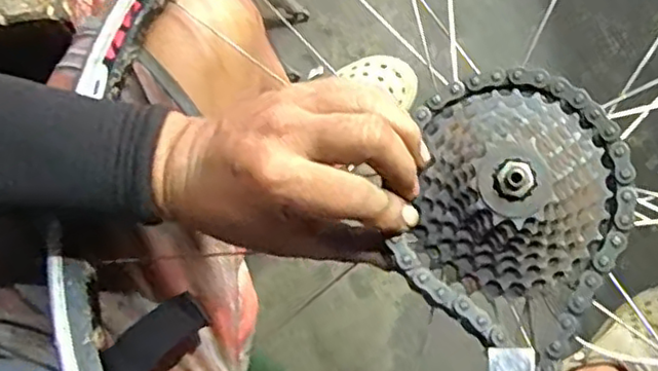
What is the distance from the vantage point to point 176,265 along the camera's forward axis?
0.49 metres

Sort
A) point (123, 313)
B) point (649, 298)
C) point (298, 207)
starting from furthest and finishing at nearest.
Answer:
point (649, 298)
point (123, 313)
point (298, 207)

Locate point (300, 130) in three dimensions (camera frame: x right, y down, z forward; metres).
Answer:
(-0.013, -0.028, 0.331)

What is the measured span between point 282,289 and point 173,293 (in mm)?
452

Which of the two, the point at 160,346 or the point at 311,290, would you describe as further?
the point at 311,290

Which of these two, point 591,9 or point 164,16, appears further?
point 591,9

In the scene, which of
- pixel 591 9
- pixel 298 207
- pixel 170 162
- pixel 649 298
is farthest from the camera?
pixel 591 9

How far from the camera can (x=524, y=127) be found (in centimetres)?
33.7

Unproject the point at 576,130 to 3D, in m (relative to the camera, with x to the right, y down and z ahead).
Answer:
(0.140, -0.031, 0.348)

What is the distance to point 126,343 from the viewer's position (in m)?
0.47

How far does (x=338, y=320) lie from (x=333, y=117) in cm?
65.6

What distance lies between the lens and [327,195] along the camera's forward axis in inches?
12.91

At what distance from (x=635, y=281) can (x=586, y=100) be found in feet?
2.18

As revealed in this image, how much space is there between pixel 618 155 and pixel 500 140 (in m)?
0.07

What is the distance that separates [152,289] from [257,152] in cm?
20.3

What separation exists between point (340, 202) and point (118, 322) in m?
0.23

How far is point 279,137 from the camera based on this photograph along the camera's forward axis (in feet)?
1.09

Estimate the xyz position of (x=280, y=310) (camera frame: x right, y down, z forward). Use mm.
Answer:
(-61, 172, 946)

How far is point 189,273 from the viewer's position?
0.50 meters

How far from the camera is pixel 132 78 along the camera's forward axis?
0.46 metres

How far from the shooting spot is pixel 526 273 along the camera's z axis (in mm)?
346

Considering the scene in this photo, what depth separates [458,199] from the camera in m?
0.34
